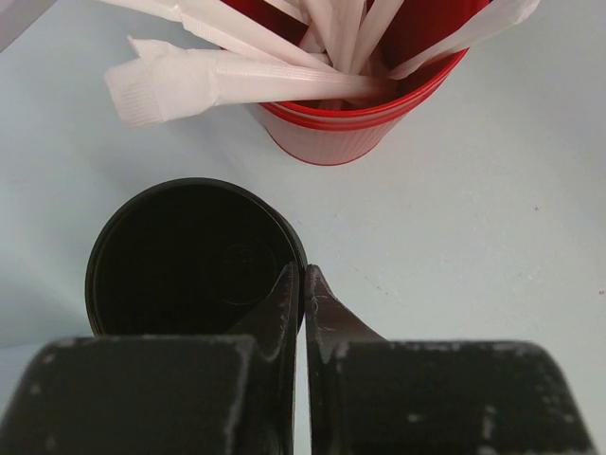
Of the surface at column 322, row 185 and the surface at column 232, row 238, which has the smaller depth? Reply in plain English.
I'd say the surface at column 232, row 238.

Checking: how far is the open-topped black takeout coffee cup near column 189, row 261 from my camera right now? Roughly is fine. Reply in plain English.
Roughly 21 cm from the viewpoint.

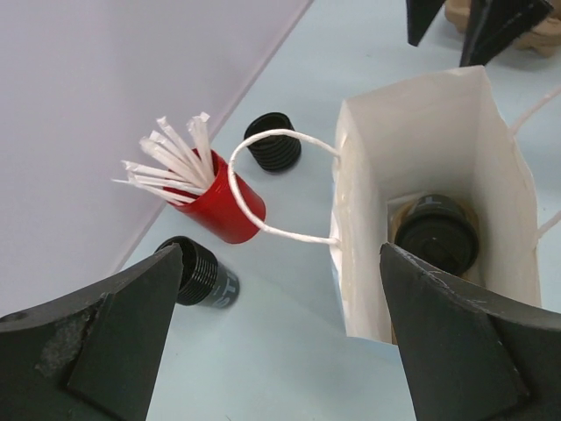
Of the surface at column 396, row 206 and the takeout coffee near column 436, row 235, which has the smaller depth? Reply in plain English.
I'd say the takeout coffee near column 436, row 235.

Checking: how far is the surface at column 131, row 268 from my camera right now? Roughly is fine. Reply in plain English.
Roughly 11 cm from the viewpoint.

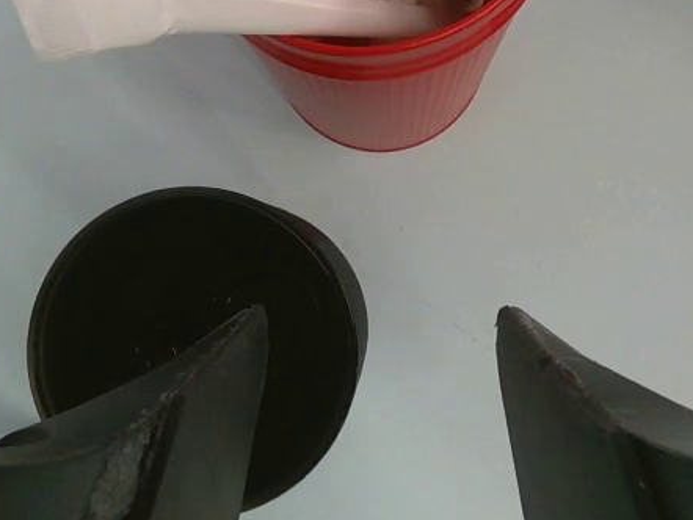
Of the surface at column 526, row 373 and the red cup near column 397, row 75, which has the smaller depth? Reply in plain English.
I'd say the surface at column 526, row 373.

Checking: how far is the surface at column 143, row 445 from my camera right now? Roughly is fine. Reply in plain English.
Roughly 8 cm from the viewpoint.

